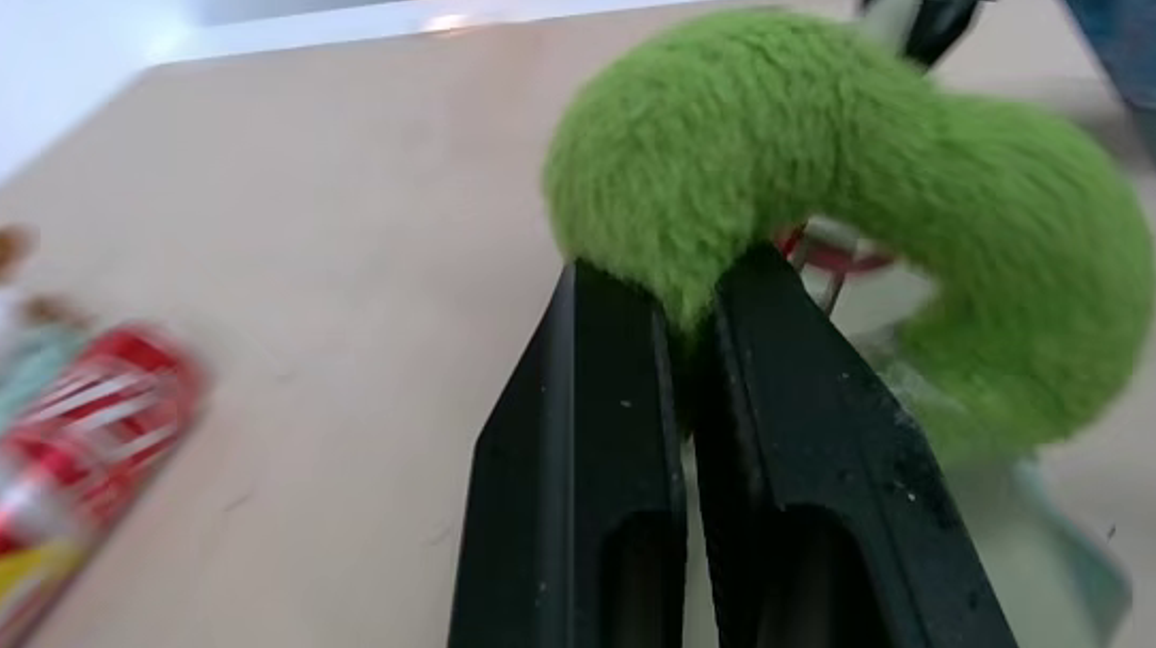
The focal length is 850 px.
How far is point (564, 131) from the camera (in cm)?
8.4
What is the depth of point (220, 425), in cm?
37.4
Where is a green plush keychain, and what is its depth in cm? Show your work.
Location: (843, 184)
Opposite edges: (589, 82), (1135, 359)
Size in pixels = sqrt((1135 - 589)^2 + (359 - 82)^2) = 612 px
Physical size: about 6.0 cm
Depth = focal length * physical size / size in pixels = 850 * 6.0 / 612 = 8.3 cm
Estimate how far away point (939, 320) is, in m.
0.089
